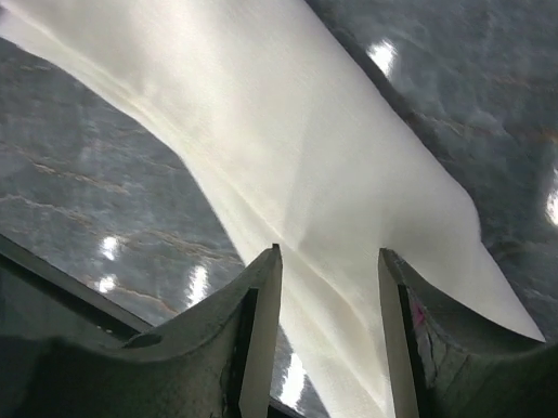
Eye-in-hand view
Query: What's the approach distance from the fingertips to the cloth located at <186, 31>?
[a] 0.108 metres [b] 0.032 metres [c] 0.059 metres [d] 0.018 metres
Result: c
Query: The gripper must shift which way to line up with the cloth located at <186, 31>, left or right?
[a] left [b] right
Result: a
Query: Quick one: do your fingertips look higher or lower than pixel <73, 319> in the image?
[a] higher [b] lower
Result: a
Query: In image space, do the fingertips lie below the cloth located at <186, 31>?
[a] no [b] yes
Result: b
